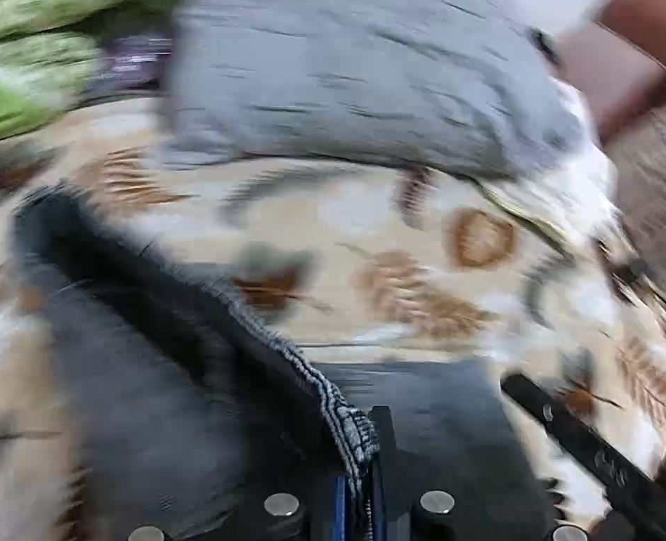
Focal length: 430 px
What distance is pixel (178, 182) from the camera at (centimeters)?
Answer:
It's 50.2 cm away.
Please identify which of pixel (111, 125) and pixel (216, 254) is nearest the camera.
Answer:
Pixel (216, 254) is nearer.
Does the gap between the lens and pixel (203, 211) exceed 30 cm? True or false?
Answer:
true
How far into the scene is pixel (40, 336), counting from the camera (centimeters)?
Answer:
I'd say 30.6 cm.
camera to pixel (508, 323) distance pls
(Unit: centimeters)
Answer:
About 46.3 cm from the camera.
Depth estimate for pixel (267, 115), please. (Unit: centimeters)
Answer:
Looks like 52.0 cm.
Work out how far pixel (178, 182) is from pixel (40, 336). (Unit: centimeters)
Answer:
Around 26.1 cm.
